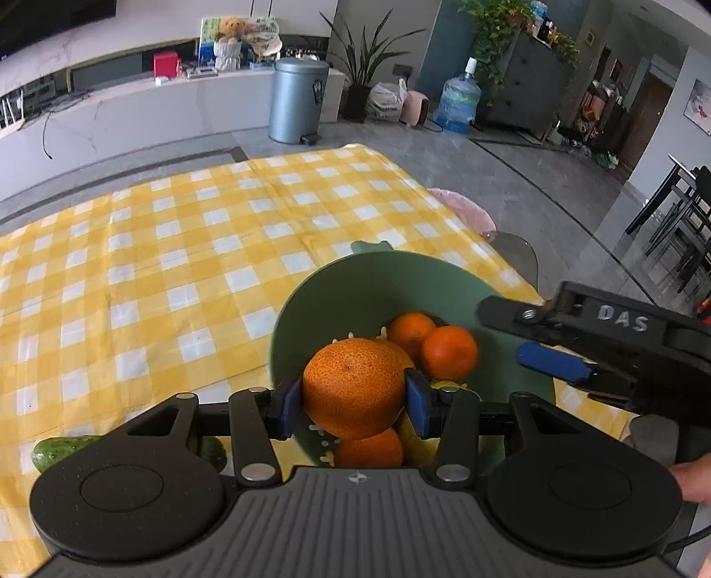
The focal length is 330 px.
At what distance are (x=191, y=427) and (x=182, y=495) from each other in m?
0.031

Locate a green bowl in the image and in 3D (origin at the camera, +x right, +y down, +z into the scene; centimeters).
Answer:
(311, 311), at (-3.1, 1.0, 22.6)

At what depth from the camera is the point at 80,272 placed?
26.7 cm

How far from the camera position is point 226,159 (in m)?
1.233

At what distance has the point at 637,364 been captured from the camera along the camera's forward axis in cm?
10.0

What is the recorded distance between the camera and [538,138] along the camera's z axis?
2786mm

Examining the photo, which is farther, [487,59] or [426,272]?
[487,59]

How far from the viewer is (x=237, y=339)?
267 mm

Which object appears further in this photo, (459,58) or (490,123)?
(490,123)

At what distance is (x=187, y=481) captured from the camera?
0.172ft

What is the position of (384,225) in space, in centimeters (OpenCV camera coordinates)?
(3.4, -9.0, 41.3)

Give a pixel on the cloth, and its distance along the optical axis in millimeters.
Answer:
[177, 248], 319 millimeters

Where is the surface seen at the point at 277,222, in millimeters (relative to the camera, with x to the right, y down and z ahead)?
(-93, -87, 376)

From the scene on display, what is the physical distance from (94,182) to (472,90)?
2251 mm

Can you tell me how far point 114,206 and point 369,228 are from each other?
1.127 feet

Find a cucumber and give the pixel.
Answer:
(57, 451)

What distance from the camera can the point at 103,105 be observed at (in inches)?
36.33

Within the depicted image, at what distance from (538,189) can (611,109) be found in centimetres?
336.8

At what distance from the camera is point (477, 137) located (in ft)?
7.001

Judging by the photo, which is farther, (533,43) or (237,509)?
(533,43)
